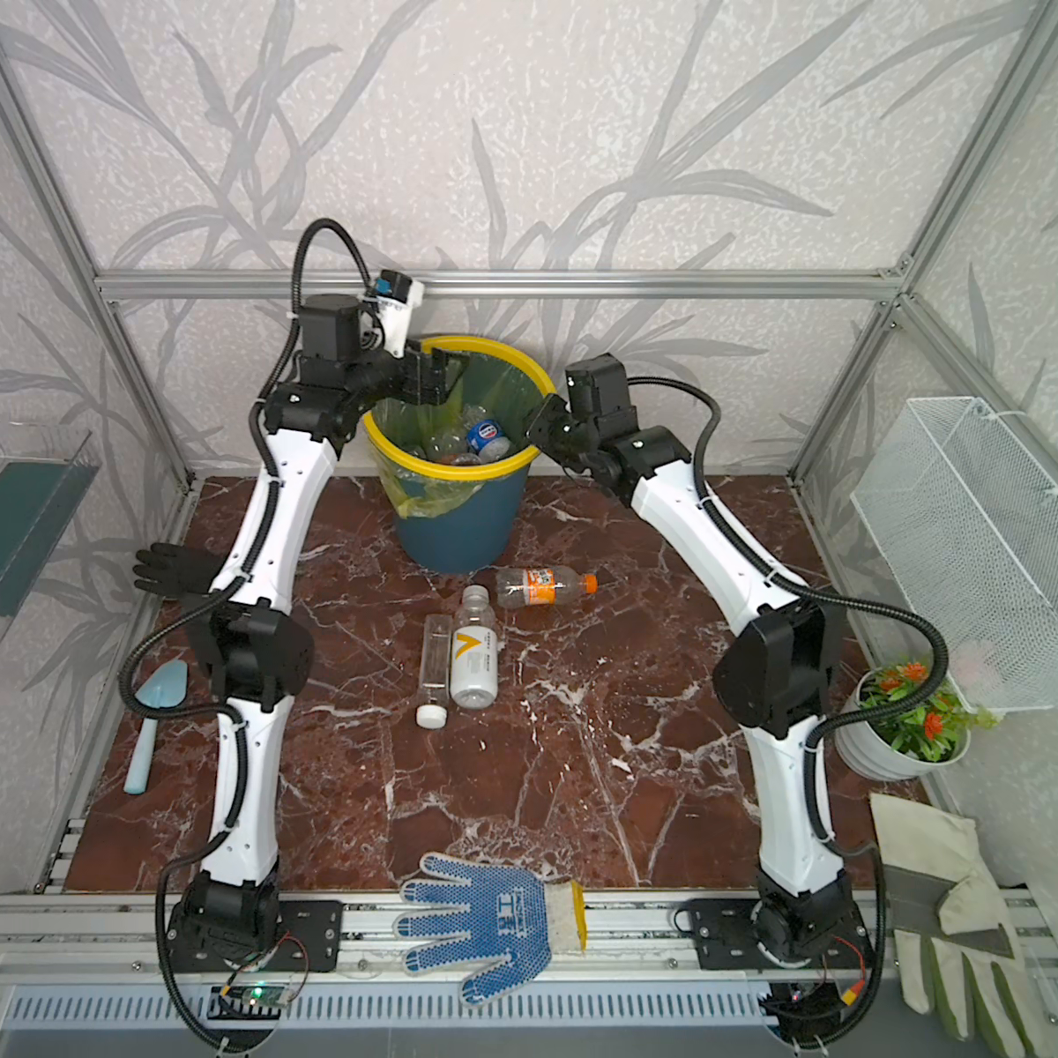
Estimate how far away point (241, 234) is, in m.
0.931
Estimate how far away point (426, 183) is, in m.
0.886
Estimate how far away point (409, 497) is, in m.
0.931
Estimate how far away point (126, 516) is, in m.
1.100
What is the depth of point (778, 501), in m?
1.222
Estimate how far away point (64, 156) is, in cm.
84.3
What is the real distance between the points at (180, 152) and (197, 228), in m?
0.103
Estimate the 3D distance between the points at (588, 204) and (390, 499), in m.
0.500
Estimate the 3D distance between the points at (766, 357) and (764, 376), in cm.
3.9
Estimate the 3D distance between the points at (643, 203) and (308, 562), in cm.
75.6
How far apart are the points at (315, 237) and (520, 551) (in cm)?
62.2
